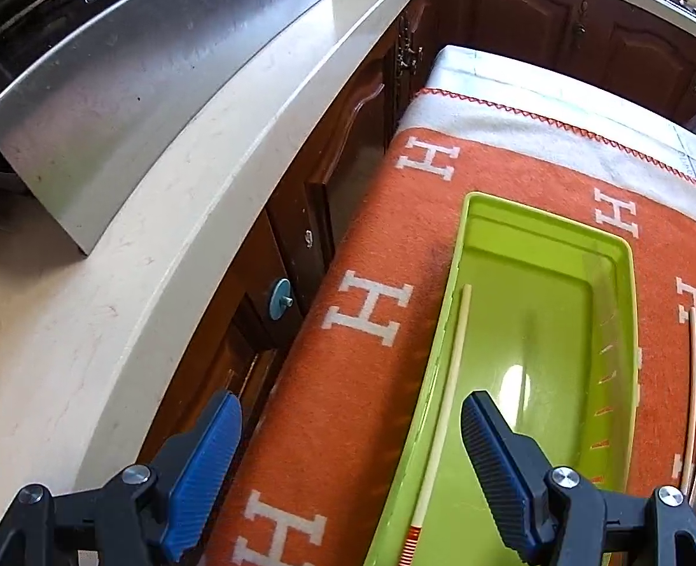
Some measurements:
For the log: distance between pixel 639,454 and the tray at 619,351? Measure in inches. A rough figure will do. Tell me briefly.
Around 3 in.
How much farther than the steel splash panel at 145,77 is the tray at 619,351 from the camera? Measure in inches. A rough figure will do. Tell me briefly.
Close to 1 in.
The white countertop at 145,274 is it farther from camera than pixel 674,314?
No
